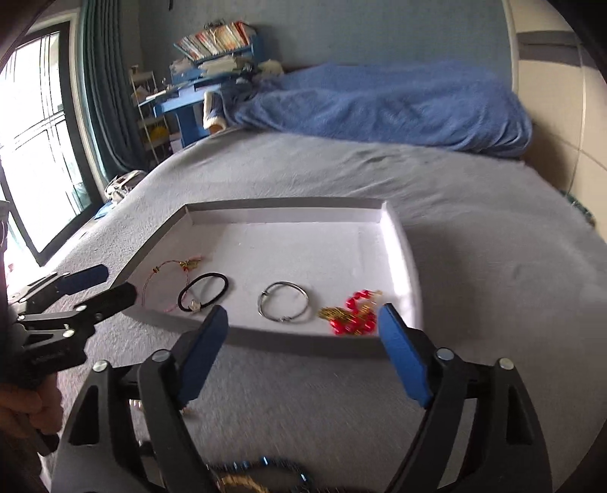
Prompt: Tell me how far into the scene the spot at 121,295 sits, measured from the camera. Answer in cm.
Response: 12.6 cm.

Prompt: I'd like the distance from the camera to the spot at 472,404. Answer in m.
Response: 0.109 m.

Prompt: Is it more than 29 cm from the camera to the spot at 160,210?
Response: Yes.

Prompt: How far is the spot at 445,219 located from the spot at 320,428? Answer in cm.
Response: 32.1 cm.

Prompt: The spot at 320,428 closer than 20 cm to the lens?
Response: Yes.

